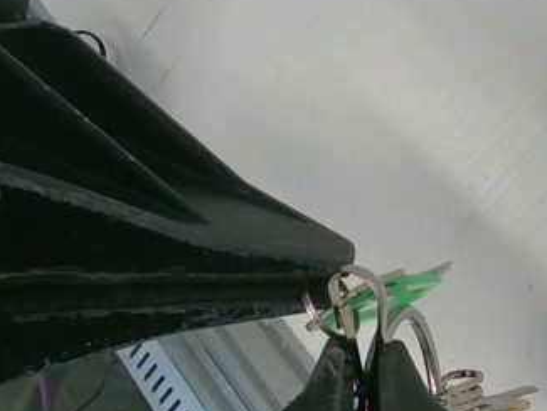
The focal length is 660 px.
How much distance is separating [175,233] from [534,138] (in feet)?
0.947

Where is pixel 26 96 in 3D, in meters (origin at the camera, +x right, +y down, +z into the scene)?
(-0.043, -0.019, 0.125)

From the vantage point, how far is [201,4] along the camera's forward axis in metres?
0.501

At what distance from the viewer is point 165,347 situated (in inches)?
18.82

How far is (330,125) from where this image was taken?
0.425 metres

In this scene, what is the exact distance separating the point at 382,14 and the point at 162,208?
1.072 feet

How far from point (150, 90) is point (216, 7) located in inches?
3.10

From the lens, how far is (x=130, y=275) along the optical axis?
0.110 metres

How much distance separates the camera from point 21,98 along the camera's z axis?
125mm

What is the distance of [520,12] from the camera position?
36.5 cm

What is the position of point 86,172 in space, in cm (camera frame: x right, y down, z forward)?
(-3.3, -0.6, 12.5)

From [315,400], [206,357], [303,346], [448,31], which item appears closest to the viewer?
[315,400]

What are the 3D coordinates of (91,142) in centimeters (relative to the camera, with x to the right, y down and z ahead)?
(-3.2, -1.1, 12.5)

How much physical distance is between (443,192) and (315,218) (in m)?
0.086

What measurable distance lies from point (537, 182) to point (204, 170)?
0.255 m

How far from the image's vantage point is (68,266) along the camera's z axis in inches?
4.09

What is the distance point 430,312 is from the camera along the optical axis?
14.44 inches

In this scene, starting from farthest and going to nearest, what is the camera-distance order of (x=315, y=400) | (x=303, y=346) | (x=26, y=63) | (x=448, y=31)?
(x=303, y=346), (x=448, y=31), (x=26, y=63), (x=315, y=400)

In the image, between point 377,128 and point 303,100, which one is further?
point 303,100

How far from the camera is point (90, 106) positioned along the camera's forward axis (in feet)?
0.473

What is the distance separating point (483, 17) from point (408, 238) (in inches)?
5.31

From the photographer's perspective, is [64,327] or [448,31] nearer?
[64,327]
